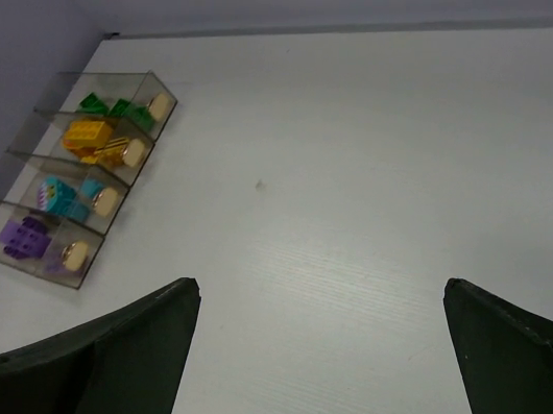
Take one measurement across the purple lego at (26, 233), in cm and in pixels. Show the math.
True size ~ 6.0 cm
Opposite edges: (13, 257), (36, 219)
Size in the image = sqrt((36 - 13)**2 + (257 - 219)**2) = 44 px
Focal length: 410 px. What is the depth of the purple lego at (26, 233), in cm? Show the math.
Distance from the camera = focal length * true size / size in the image = 410 * 6.0 / 44 = 55.9 cm
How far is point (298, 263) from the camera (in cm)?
45.1
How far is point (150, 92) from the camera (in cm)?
58.9
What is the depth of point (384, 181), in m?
0.458
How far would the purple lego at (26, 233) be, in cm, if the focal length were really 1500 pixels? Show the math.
Distance from the camera = focal length * true size / size in the image = 1500 * 6.0 / 44 = 204.5 cm
